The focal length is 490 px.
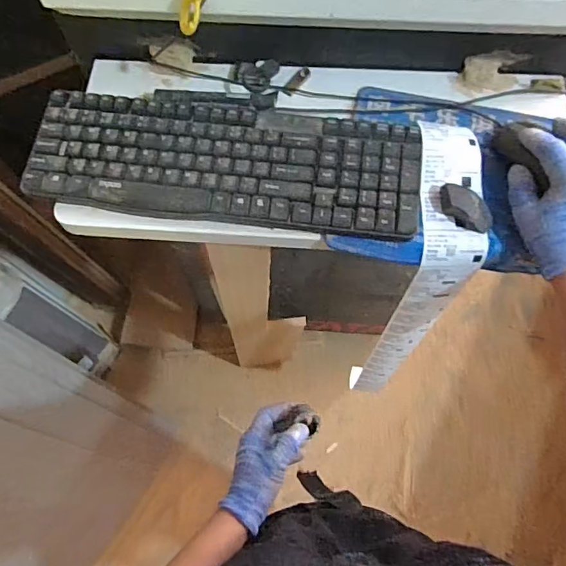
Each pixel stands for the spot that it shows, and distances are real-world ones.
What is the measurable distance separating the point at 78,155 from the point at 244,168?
17.3 cm

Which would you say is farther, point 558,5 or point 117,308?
point 117,308

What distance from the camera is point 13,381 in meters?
0.961

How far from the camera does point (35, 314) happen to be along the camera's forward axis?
53.31 inches

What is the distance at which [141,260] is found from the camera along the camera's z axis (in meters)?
1.582

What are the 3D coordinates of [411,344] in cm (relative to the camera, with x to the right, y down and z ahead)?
(19.8, 9.5, 75.4)

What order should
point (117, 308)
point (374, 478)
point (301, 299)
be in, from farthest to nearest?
point (117, 308), point (374, 478), point (301, 299)

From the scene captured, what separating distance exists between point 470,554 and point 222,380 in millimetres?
1342

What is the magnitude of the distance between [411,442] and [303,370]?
1.328 ft

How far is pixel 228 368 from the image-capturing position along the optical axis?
1635 mm

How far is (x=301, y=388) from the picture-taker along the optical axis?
159.9cm

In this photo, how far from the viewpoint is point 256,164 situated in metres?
0.495

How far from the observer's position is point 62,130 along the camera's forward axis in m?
0.513

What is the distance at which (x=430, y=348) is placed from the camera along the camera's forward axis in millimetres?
1578

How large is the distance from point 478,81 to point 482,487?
1.292 m

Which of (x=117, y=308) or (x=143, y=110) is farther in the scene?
(x=117, y=308)

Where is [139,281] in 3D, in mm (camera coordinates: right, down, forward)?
(-467, -5, 1598)

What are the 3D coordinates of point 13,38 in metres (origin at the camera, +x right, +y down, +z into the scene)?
(-0.785, -0.712, 1.427)

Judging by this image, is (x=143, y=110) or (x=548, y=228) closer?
(x=548, y=228)

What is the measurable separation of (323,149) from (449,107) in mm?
167

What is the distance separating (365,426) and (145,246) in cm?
90.1

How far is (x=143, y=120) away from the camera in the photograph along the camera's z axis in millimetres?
514

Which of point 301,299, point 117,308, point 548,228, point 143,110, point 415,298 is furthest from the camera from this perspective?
point 117,308
